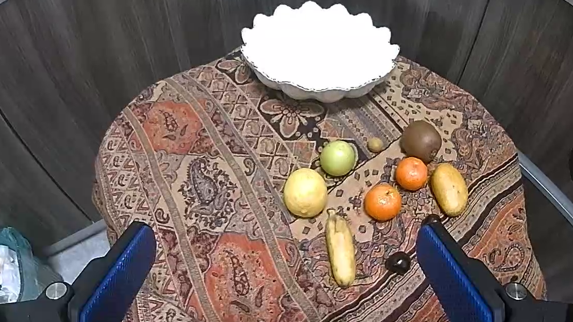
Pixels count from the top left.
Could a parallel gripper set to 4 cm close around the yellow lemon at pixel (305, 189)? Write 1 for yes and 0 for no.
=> 0
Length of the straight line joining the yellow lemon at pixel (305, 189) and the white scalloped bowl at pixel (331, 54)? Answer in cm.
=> 33.4 cm
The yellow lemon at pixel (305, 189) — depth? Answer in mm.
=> 369 mm
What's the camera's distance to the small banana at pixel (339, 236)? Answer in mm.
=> 352 mm
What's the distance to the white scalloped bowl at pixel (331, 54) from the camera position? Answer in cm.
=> 61.1 cm
